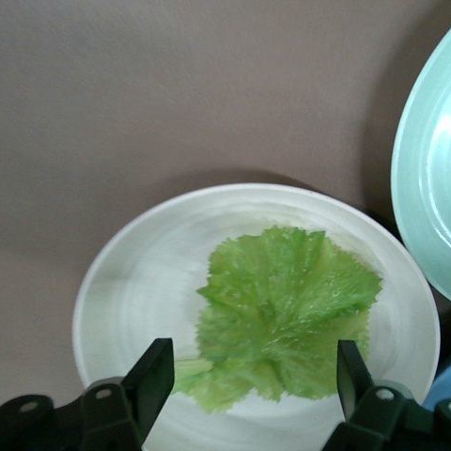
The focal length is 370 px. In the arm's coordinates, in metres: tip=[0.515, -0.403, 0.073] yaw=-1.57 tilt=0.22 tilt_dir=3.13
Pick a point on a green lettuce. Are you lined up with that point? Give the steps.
Green lettuce: at (286, 293)
Where the gripper would land: (260, 301)
Offset right in the image ≈ 0.016 m
Offset up in the image ≈ 0.004 m
Image right, in the arm's axes = (cos(yaw), sin(yaw)) = (cos(-1.57), sin(-1.57)) = (0.001, -1.000)
Image up, in the arm's axes = (-sin(yaw), cos(yaw)) = (1.000, 0.001)
Move = offset right × image right + offset up × image up = 0.016 × (0.001, -1.000) + 0.004 × (1.000, 0.001) = (0.004, -0.016) m
Goal = tip + move = (0.515, -0.403) + (0.004, -0.016) = (0.519, -0.419) m
Distance to move = √(0.004² + (-0.016)²) = 0.016 m
Lined up (within 0.02 m)? 0.016 < 0.02, so yes
